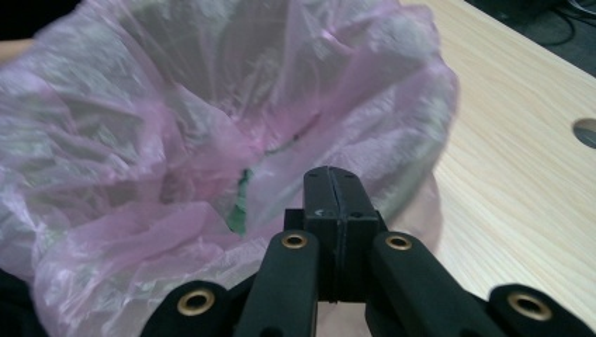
The segment joining the surface at [517, 232] and the surface at [290, 264] has a length of 33 centimeters.
The range from the camera to the surface at [517, 232] is 31 centimeters.
The surface at [569, 287] sits 28 centimeters from the camera.
The surface at [413, 282] sits 6 centimeters from the camera.
The surface at [290, 264] has a depth from the camera of 6 centimeters.
Going straight from the surface at [569, 287] to the surface at [413, 282] covers 33 centimeters.
The estimated distance from the surface at [457, 41] to the surface at [578, 18] is 168 centimeters.
